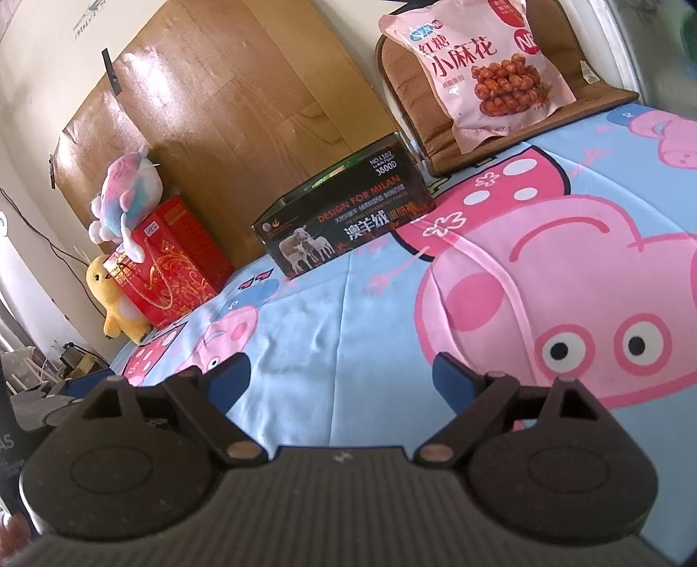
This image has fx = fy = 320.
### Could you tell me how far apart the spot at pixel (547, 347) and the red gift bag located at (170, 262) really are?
59.5 centimeters.

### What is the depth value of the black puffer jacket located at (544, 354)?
Not in view.

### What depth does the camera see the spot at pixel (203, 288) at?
58.2 centimeters.

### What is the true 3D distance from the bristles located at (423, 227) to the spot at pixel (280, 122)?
Bristles not visible.

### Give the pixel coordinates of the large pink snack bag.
(479, 70)

